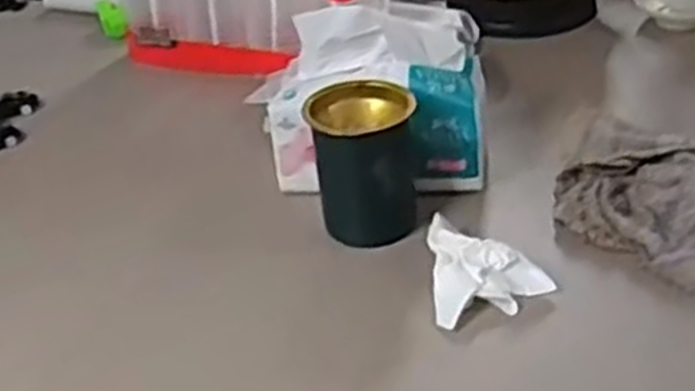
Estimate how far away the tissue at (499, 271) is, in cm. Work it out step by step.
Endpoints: (432, 284), (556, 285)
Actual size ≈ 8.5 cm
Size in pixels = √((556 − 432)² + (285 − 284)²) = 124 px
Focal length ≈ 960 px
Distance = focal length × actual size ÷ size in pixels = 960 × 8.5 ÷ 124 = 65.8 cm
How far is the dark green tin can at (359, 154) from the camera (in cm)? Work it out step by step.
Endpoints: (360, 79), (360, 247)
Actual size ≈ 12.3 cm
Size in pixels = 247 − 79 = 168 px
Distance = focal length × actual size ÷ size in pixels = 960 × 12.3 ÷ 168 = 70.3 cm
